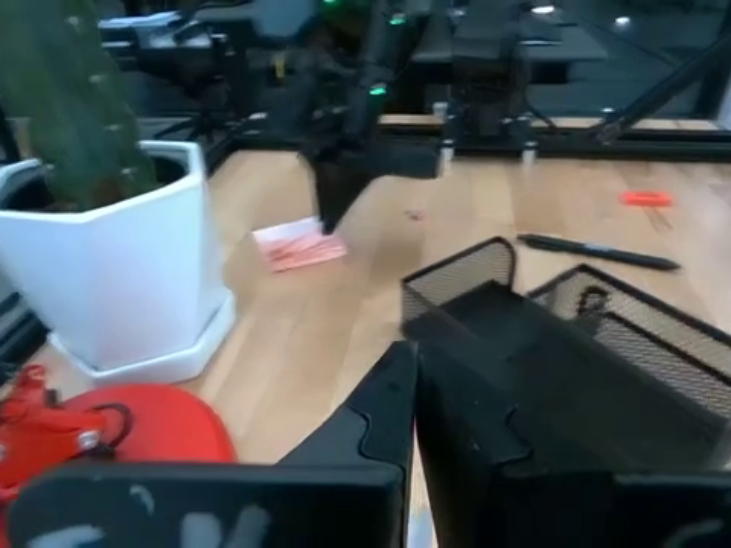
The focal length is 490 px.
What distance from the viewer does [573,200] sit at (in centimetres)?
56.8

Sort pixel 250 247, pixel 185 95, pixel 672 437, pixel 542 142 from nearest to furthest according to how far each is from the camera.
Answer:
pixel 672 437
pixel 250 247
pixel 542 142
pixel 185 95

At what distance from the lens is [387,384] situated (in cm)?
8.1

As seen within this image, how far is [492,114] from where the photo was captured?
654 millimetres

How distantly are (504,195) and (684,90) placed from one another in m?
0.258

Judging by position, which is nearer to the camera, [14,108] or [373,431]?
[373,431]

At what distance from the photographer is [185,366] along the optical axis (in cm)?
34.7

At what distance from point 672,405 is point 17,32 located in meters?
0.355

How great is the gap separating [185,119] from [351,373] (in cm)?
327.2

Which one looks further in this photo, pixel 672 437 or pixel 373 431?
pixel 672 437

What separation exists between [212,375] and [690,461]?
292 mm

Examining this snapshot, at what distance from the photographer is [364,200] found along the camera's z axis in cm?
58.7

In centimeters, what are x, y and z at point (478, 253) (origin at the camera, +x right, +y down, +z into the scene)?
(9.1, -1.6, 39.7)

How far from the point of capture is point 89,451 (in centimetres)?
24.4

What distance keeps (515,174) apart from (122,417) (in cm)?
53.5

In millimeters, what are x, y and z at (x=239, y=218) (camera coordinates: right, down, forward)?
(-142, -63, 560)

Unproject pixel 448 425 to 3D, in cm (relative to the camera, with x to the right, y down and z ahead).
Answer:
(1.4, 2.5, 8.1)

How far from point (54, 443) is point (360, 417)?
0.226 m

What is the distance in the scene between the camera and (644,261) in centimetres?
45.3

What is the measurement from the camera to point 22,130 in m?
0.273

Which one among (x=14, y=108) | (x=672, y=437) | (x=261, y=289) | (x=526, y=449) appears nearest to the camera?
(x=526, y=449)

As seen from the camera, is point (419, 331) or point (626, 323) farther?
point (419, 331)

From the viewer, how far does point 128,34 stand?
75.05 inches
